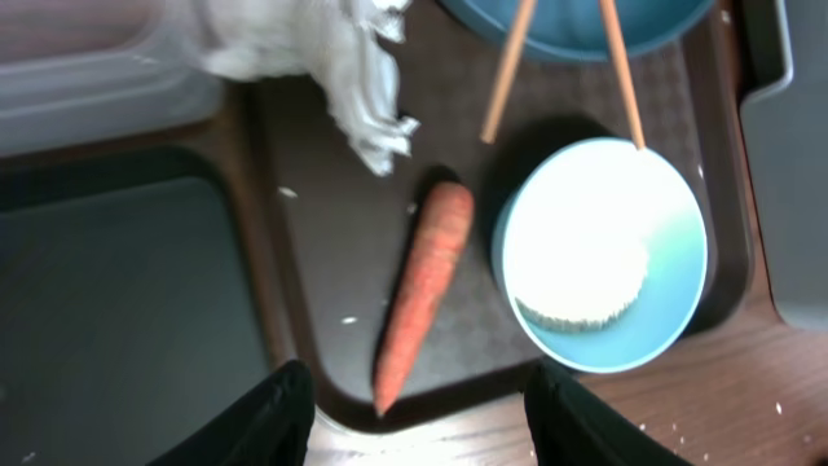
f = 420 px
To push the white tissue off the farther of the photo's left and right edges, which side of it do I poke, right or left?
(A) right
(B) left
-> (B)
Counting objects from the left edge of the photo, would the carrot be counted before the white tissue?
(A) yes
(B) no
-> (B)
